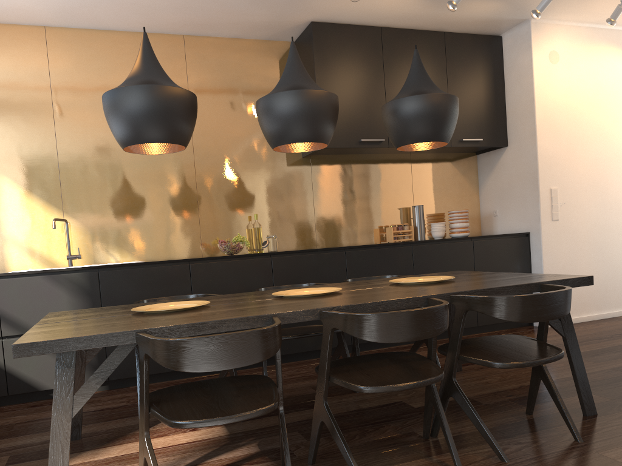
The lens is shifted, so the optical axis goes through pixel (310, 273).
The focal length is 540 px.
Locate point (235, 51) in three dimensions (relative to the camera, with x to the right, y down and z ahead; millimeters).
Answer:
(-662, -1957, 4741)

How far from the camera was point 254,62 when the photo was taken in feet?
15.8

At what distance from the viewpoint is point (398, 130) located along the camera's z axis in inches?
110

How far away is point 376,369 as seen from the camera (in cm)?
219

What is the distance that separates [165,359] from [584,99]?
490 cm

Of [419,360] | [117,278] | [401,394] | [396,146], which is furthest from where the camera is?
[117,278]

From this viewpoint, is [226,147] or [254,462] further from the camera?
[226,147]

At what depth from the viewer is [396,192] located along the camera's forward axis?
533 centimetres

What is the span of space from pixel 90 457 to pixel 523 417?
2.10m

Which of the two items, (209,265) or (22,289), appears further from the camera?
(209,265)

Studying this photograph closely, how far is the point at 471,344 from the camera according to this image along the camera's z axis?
2.50 meters

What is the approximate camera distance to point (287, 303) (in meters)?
2.35

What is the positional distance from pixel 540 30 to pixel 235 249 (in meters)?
3.38

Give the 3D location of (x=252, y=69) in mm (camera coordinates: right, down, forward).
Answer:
(-524, -1823, 4799)

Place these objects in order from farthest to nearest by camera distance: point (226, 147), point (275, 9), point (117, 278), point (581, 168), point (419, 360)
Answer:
point (581, 168), point (226, 147), point (275, 9), point (117, 278), point (419, 360)

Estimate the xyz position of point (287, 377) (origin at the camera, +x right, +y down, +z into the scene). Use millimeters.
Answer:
(-166, 737, 3813)

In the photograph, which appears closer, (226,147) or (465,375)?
(465,375)

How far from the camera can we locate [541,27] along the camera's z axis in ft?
15.9

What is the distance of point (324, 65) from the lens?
4.53m

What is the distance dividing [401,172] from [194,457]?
12.2 ft

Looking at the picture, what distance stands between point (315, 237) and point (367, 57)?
1649mm

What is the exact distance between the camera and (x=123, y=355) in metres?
1.93

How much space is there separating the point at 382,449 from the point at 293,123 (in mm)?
1533
